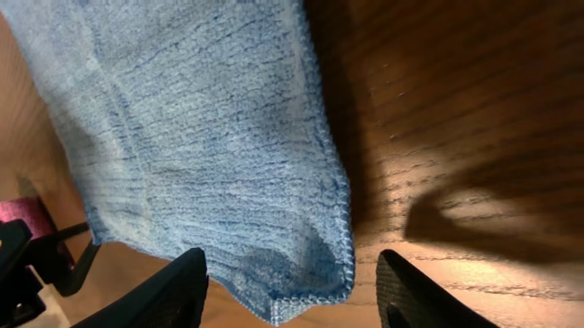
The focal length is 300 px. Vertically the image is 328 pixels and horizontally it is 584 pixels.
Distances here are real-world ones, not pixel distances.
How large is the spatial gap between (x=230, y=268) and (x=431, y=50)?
14.1cm

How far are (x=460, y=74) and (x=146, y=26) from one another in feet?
0.438

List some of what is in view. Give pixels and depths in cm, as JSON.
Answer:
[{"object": "cloth", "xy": [182, 118], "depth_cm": 14.6}]

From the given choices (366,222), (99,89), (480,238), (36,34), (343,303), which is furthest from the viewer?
(36,34)

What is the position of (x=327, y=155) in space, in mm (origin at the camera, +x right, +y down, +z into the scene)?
(13, -2, 100)

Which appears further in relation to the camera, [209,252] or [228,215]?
[209,252]

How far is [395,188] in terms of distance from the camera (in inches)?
3.78

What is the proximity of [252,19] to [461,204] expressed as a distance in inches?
3.53

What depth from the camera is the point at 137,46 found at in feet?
0.481

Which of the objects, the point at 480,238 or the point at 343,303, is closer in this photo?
the point at 480,238

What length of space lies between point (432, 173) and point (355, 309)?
0.073m

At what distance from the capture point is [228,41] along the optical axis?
0.365ft

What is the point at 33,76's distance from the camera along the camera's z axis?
0.259 meters

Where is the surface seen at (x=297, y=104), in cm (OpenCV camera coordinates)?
(0.3, -2.0, 10.1)

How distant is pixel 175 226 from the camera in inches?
7.35

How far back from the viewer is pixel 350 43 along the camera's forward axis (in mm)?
88

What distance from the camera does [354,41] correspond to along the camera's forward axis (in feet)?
0.285

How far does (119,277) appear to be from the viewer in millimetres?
336
